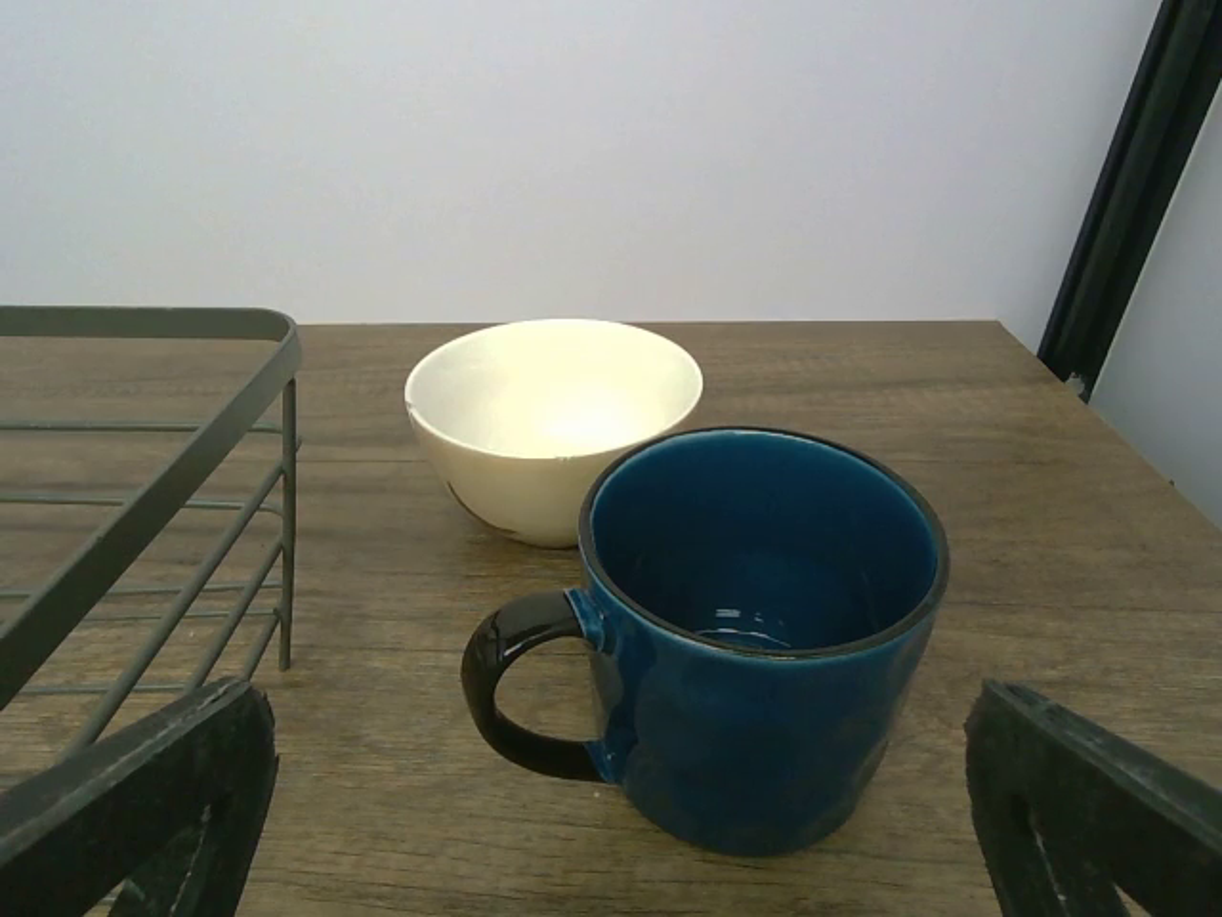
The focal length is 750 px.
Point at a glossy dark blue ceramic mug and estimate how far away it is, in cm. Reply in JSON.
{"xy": [753, 610], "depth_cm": 25.1}
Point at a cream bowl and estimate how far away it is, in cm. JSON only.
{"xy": [524, 409], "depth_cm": 34.5}
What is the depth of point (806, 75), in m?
0.420
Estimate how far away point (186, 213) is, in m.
0.467
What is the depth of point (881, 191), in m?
0.456
